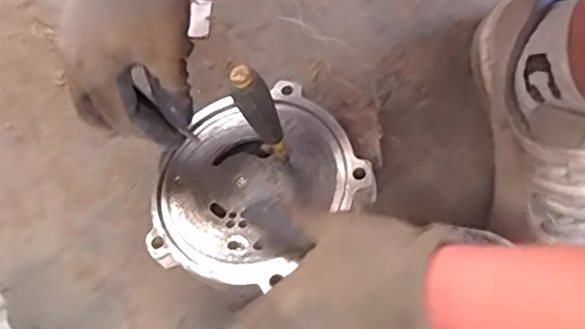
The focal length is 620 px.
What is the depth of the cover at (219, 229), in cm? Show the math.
Endpoints: (158, 263), (330, 113)
Actual span: about 18.1 cm
Span in the image = sqrt((330 - 158)^2 + (263 - 113)^2) = 228 px
Depth = focal length * actual span / span in the image = 620 * 18.1 / 228 = 49.2 cm
